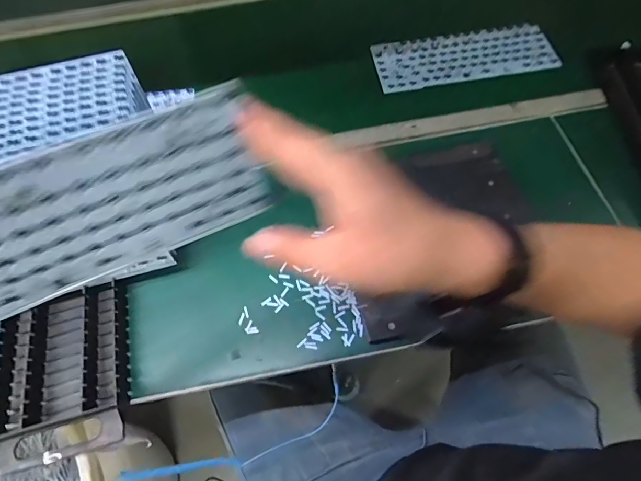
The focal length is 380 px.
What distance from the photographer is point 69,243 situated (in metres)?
0.260

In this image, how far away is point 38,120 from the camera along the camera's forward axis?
44.6 centimetres

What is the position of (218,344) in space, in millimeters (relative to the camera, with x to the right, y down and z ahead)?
(-124, 127, 465)

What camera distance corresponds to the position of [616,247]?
0.926ft

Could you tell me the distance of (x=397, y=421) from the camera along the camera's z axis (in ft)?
3.631

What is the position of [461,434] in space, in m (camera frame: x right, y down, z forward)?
(0.186, 0.255, 0.500)

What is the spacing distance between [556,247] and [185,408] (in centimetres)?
108.8

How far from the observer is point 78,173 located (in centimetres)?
22.0

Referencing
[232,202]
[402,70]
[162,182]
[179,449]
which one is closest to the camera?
[162,182]

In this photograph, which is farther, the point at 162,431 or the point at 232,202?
the point at 162,431

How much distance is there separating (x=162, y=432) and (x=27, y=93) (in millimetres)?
931

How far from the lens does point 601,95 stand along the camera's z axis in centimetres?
61.3

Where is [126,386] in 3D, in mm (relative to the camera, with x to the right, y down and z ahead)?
(-221, 167, 434)

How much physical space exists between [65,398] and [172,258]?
0.204 meters

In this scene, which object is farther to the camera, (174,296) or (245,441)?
(245,441)

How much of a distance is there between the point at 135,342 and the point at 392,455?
0.378 m

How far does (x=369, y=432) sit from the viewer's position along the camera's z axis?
0.567 m

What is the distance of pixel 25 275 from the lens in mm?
267

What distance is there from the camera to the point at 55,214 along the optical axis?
0.770 feet

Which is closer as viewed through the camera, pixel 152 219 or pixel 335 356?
pixel 152 219

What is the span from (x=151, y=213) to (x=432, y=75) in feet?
1.857

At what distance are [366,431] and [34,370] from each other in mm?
439

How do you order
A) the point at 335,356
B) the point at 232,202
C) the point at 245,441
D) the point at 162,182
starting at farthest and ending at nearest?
the point at 245,441
the point at 335,356
the point at 232,202
the point at 162,182
